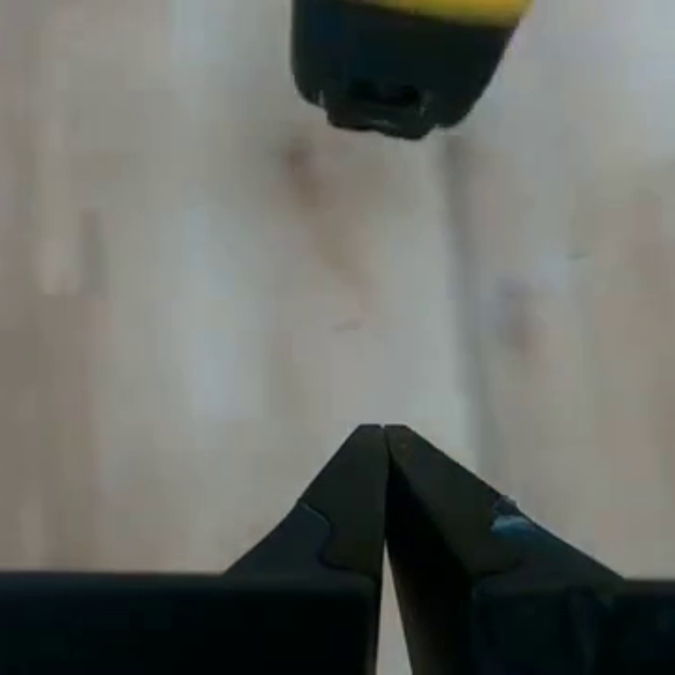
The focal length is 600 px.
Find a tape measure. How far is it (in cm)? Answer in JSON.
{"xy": [396, 59], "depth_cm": 12.0}
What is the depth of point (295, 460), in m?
0.18
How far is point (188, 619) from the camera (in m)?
0.03
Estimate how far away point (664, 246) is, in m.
0.22
